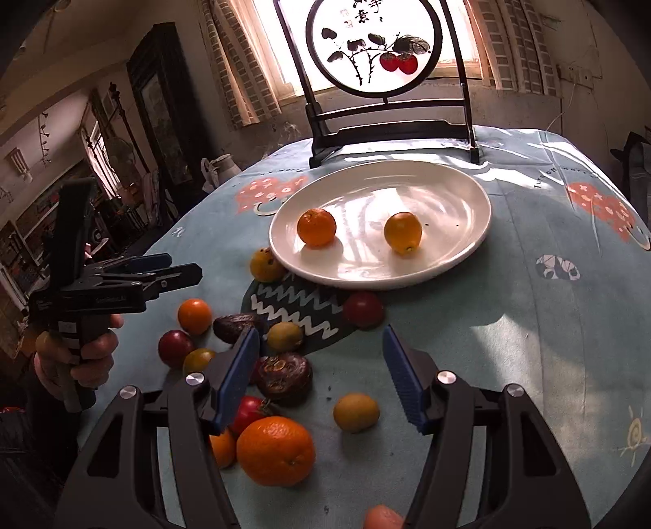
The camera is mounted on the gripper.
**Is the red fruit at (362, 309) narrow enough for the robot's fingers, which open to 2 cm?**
No.

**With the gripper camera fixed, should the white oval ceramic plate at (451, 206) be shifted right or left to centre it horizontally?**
Left.

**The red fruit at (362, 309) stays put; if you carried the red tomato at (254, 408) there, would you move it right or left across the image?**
Right.

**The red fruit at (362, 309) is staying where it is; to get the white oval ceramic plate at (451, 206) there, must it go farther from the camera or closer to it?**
Closer.

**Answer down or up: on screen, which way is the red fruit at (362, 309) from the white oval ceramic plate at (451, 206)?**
Down.

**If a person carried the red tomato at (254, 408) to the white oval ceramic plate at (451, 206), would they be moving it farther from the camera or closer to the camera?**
Farther.

